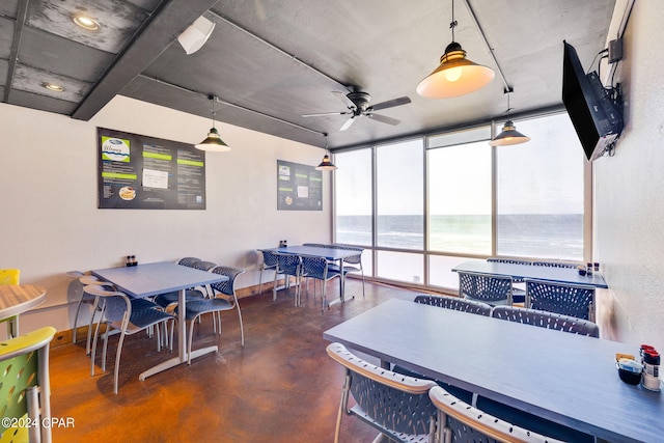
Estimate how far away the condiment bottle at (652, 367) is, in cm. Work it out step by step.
Edge pixels: (652, 348), (651, 391)
Real size ≈ 15.0 cm
Size in pixels = √((652 - 651)² + (391 - 348)²) = 43 px
Focal length ≈ 270 px
Depth = focal length · real size / size in pixels = 270 · 15.0 / 43 = 94.2 cm
